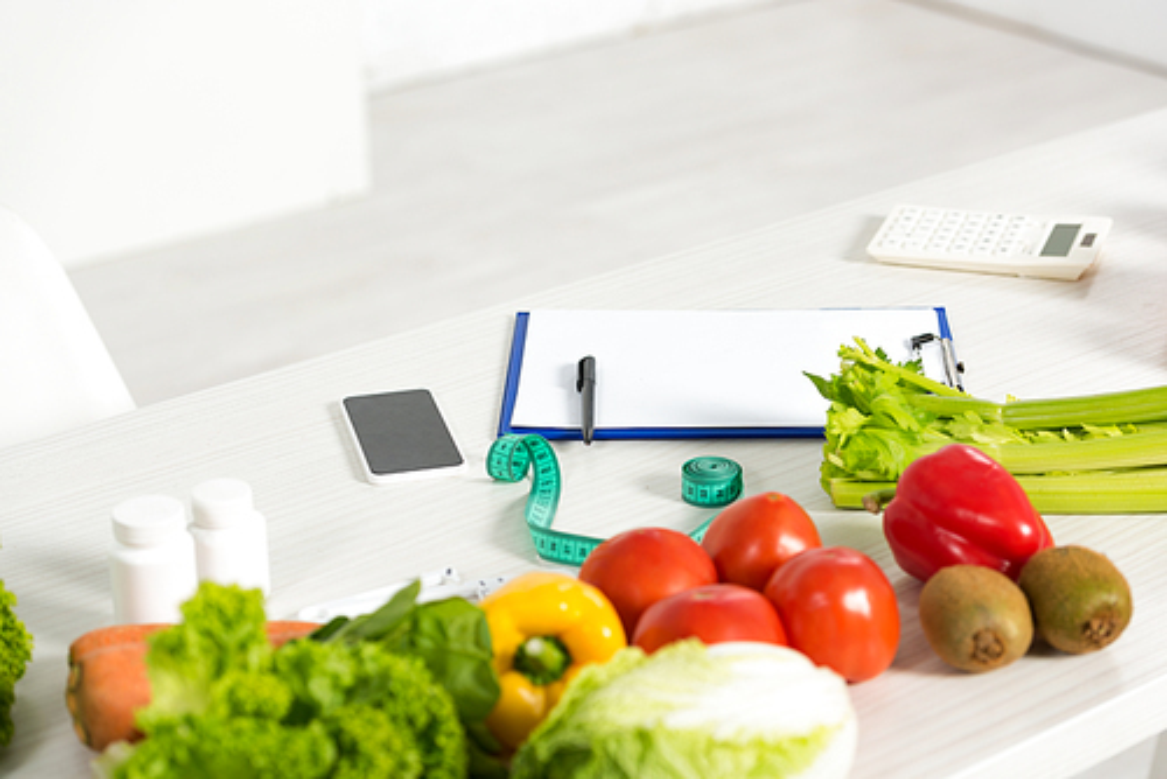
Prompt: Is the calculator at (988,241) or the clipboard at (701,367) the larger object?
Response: the clipboard

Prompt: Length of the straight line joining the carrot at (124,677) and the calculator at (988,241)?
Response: 0.80 m

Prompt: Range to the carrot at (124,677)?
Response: 0.96 m

